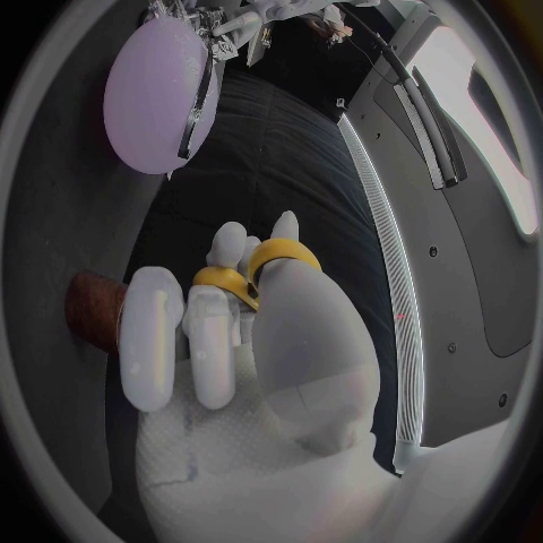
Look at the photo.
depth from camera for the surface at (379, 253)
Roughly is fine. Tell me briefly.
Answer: The z-distance from the camera to the surface at (379, 253) is 49 in.
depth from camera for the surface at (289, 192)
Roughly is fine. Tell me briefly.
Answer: The z-distance from the camera to the surface at (289, 192) is 39 in.
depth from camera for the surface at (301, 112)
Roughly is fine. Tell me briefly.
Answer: The z-distance from the camera to the surface at (301, 112) is 65 in.
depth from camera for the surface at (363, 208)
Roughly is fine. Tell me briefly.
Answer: The z-distance from the camera to the surface at (363, 208) is 54 in.
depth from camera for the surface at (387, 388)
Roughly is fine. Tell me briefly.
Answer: The z-distance from the camera to the surface at (387, 388) is 32 in.
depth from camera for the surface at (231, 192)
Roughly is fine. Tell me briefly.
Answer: The z-distance from the camera to the surface at (231, 192) is 32 in.
